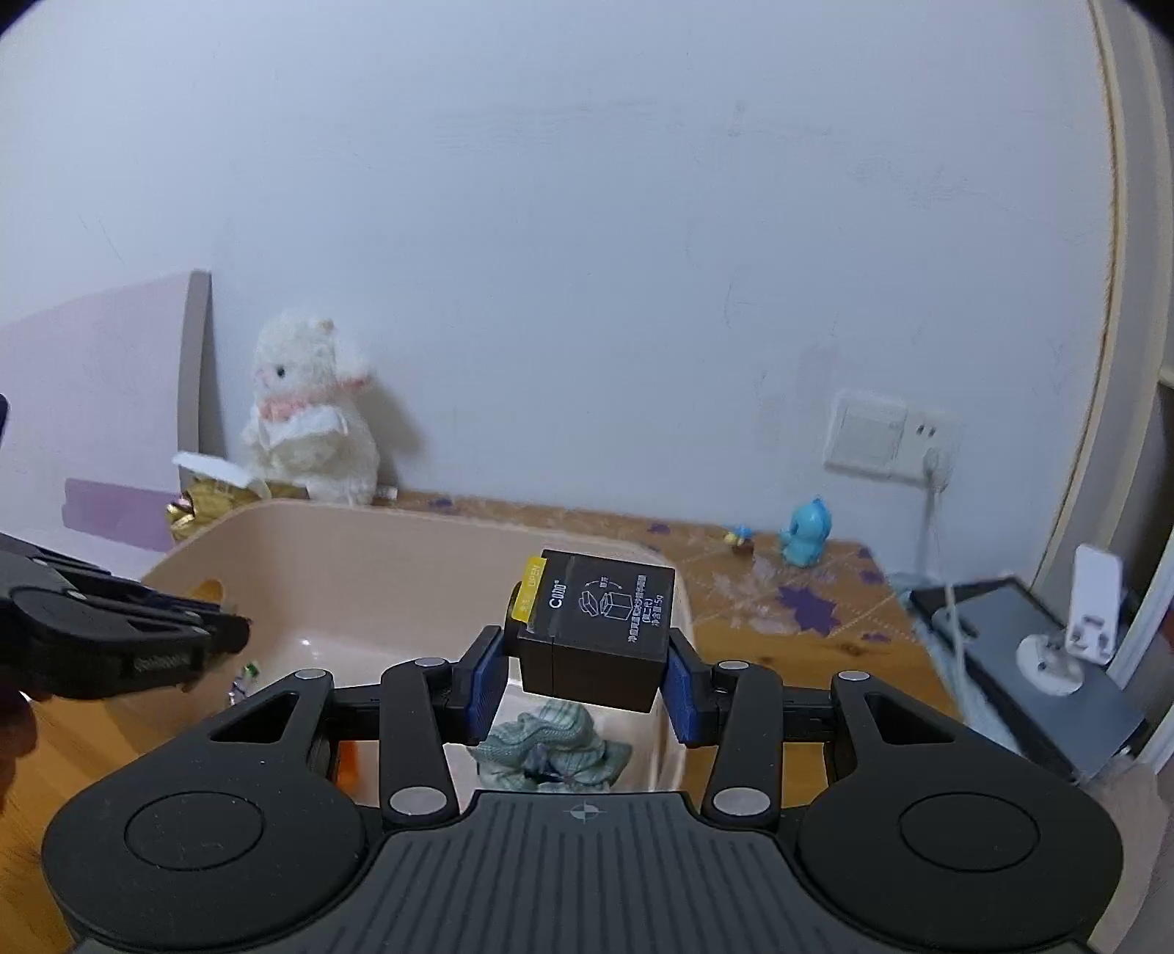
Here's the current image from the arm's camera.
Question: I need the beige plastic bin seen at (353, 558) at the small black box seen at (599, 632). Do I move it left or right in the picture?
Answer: right

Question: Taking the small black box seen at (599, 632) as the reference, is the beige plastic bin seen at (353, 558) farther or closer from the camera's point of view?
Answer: farther

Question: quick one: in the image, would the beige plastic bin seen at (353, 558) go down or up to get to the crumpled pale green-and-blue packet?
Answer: down

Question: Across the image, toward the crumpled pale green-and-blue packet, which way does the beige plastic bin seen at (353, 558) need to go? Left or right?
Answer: right

